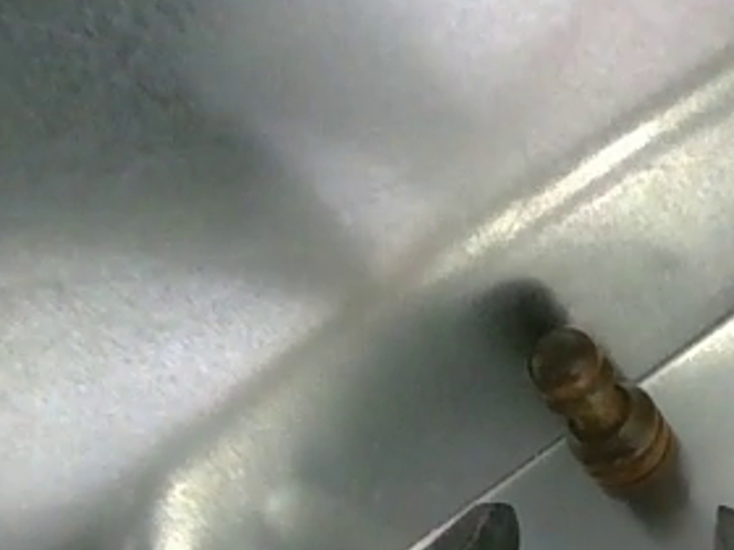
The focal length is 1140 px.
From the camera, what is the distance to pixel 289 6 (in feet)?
0.415

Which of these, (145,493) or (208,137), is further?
(145,493)

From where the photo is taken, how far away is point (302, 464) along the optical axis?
0.172m

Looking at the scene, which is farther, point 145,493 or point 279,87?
point 145,493

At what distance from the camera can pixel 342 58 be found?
0.132m

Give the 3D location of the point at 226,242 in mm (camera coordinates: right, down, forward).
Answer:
(-15, -4, 143)

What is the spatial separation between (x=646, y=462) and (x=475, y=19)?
0.075m

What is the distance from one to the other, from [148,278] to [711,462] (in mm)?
86

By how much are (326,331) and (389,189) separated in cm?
2.3

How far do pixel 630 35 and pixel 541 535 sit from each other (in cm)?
8.1

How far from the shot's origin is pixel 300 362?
159mm

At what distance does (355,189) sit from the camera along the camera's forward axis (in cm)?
14.4

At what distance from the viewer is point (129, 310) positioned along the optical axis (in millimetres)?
145

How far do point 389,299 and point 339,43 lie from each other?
0.039 metres

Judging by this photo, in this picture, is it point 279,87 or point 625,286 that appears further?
point 625,286

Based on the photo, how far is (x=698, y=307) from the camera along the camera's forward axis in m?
0.179

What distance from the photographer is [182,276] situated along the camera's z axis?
144 mm

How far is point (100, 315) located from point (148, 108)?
28 mm

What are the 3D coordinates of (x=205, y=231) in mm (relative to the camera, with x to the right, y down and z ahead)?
(-18, -5, 141)

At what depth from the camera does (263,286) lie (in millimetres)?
149

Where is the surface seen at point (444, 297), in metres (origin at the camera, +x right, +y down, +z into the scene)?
(0.011, 0.003, 0.160)
